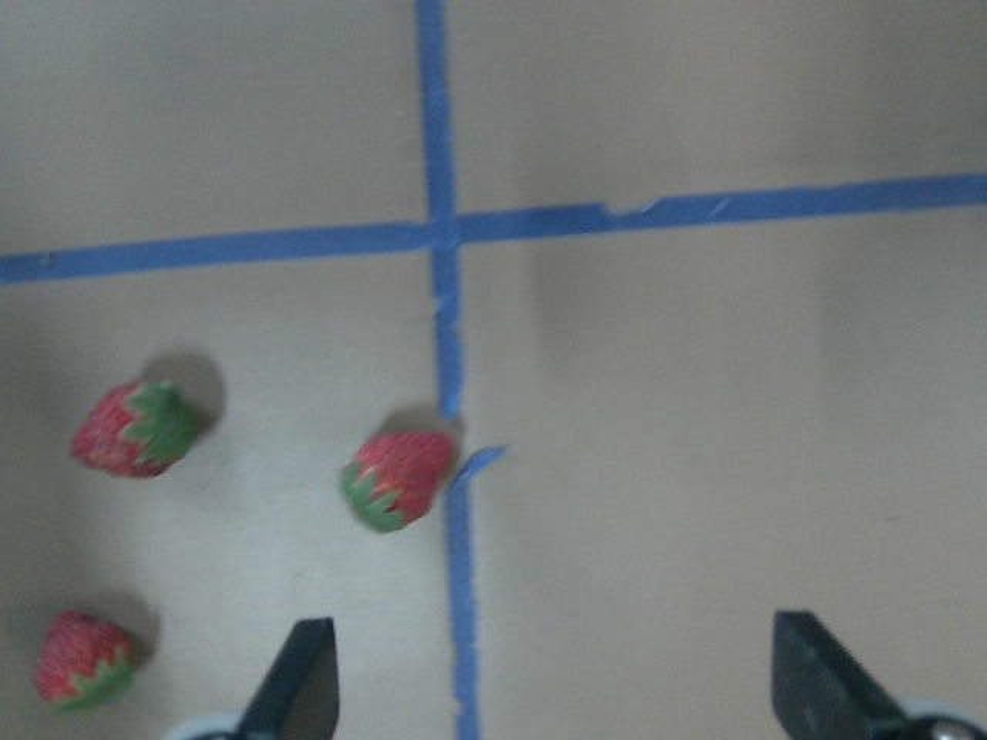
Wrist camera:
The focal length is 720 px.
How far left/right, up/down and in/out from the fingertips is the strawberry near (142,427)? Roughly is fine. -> 15 cm to the left, 2 cm up and 12 cm forward.
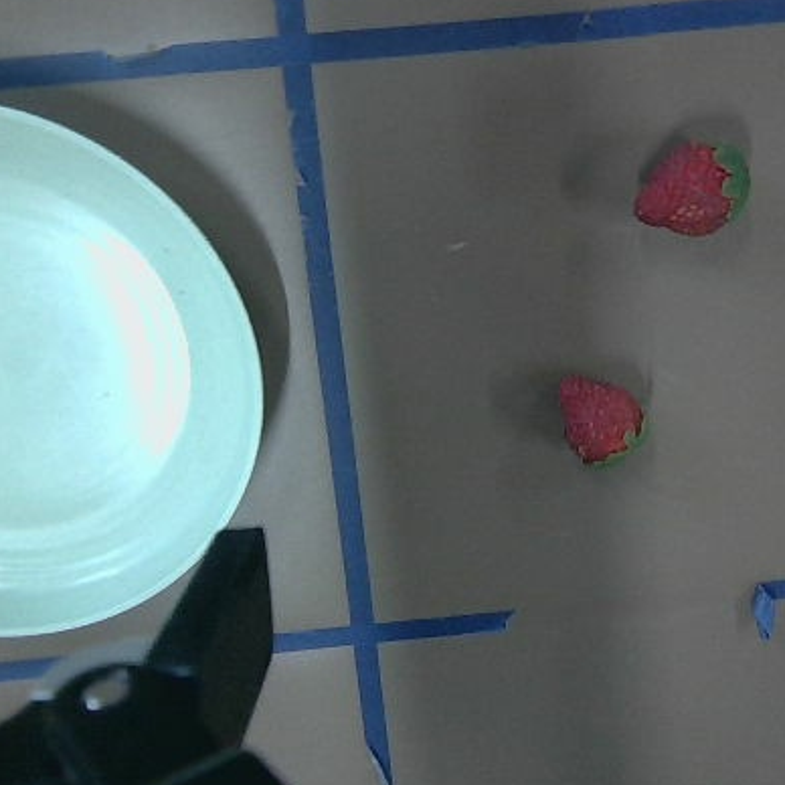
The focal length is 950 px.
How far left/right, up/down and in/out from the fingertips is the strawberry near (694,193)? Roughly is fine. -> 6 cm to the right, 5 cm up and 17 cm forward.
